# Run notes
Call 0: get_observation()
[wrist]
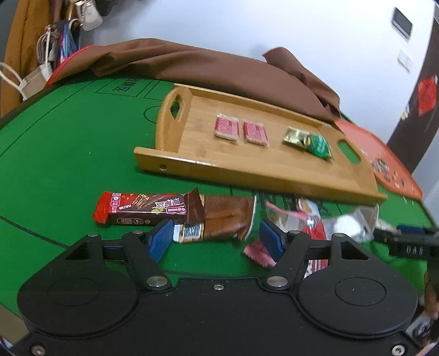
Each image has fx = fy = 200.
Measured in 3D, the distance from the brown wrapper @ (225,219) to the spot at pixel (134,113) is 25 cm.
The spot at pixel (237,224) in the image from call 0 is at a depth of 16 cm.
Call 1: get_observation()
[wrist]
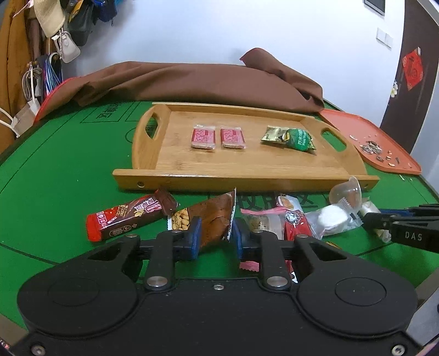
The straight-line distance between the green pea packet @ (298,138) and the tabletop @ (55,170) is 40 cm.
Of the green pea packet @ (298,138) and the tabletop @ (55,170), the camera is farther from the green pea packet.
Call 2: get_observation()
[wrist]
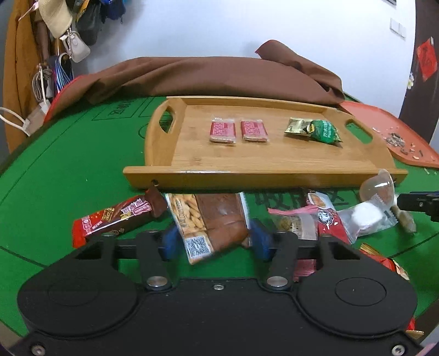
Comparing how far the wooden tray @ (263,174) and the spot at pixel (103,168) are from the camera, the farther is the spot at pixel (103,168).
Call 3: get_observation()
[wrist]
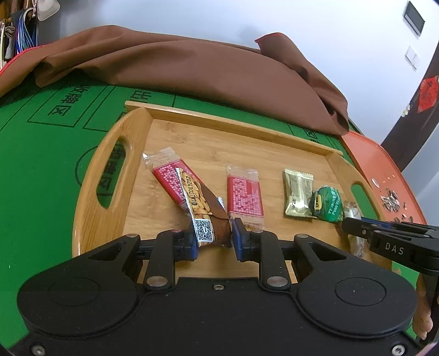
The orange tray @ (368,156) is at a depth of 45 cm.
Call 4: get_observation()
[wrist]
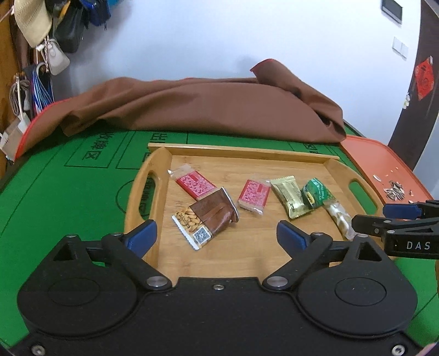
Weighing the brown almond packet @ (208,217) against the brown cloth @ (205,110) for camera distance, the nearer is the brown almond packet.
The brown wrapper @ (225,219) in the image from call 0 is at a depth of 16 cm.
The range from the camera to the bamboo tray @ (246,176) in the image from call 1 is 23 cm.
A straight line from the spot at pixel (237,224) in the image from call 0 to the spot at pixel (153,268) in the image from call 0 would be 10 cm long.
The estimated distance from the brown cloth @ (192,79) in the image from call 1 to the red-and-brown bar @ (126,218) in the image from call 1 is 43 cm.
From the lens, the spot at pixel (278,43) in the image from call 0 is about 86 cm away.
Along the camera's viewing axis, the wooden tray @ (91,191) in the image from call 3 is 13 cm out.
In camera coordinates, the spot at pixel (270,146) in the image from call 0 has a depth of 31 cm.
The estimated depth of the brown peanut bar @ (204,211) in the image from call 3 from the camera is 13 cm.
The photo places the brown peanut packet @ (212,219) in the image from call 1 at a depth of 16 cm.
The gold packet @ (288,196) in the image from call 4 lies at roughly 28 cm from the camera.
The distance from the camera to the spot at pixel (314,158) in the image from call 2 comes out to 26 cm.
